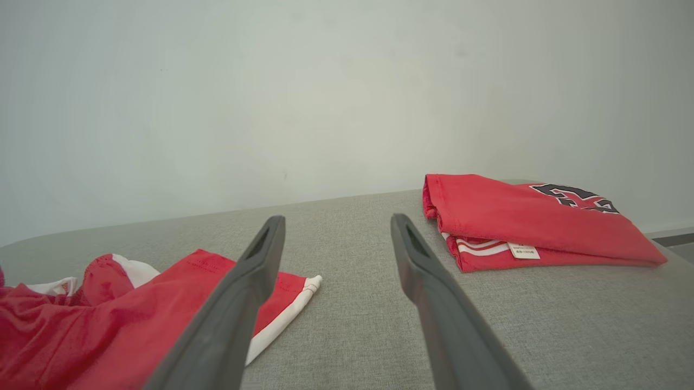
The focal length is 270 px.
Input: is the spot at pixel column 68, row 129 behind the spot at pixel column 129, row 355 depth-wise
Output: yes
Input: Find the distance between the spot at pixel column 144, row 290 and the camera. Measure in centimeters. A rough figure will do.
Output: 22 cm
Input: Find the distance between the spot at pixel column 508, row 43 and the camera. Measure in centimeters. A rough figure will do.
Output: 48 cm
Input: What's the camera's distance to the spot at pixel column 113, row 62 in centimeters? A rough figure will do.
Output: 48 cm
